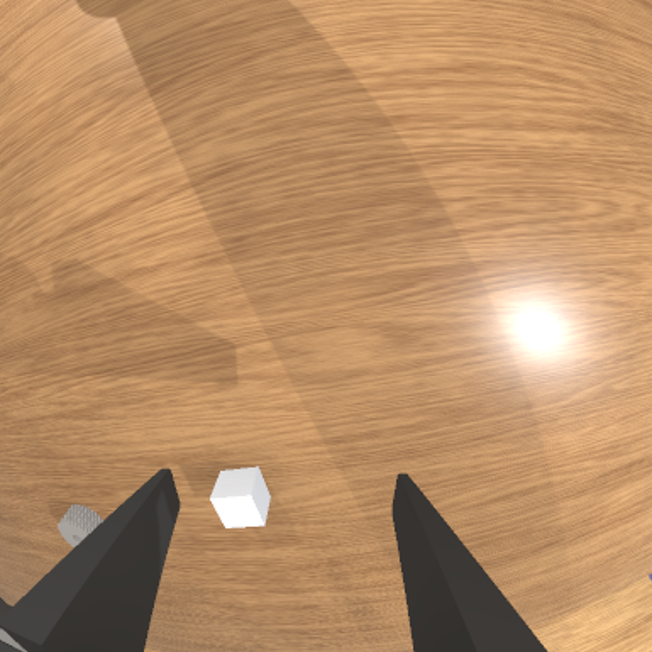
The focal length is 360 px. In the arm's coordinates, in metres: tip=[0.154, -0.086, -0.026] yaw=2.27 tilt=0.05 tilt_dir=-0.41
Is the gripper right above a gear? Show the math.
Gear: pixel (78, 524)
Where the gripper would land: (299, 394)
Error right in the picture: about -0.164 m
Error up in the picture: about -0.106 m
Picture right, in the arm's axes = (cos(yaw), sin(yaw)) = (cos(2.27), sin(2.27)) = (-0.644, 0.765)
Picture up, in the arm's axes = (-sin(yaw), cos(yaw)) = (-0.765, -0.644)
Move = error right * picture right + error up * picture up = -0.164 * (-0.644, 0.765) + (-0.106) * (-0.765, -0.644) = (0.187, -0.057) m
Goal = tip + move = (0.154, -0.086) + (0.187, -0.057) = (0.341, -0.143) m
Length of the move = sqrt(0.187^2 + (-0.057)^2) = 0.195 m
Lined up (within 0.02 m)? 0.195 >= 0.02, so no
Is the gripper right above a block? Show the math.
Block: pixel (241, 498)
Where the gripper would land: (299, 394)
Error right in the picture: about -0.028 m
Error up in the picture: about -0.049 m
Picture right, in the arm's axes = (cos(yaw), sin(yaw)) = (cos(2.27), sin(2.27)) = (-0.644, 0.765)
Picture up, in the arm's axes = (-sin(yaw), cos(yaw)) = (-0.765, -0.644)
Move = error right * picture right + error up * picture up = -0.028 * (-0.644, 0.765) + (-0.049) * (-0.765, -0.644) = (0.056, 0.010) m
Goal = tip + move = (0.154, -0.086) + (0.056, 0.010) = (0.210, -0.076) m
Length of the move = sqrt(0.056^2 + 0.010^2) = 0.057 m
Lined up (within 0.02 m)? 0.057 >= 0.02, so no
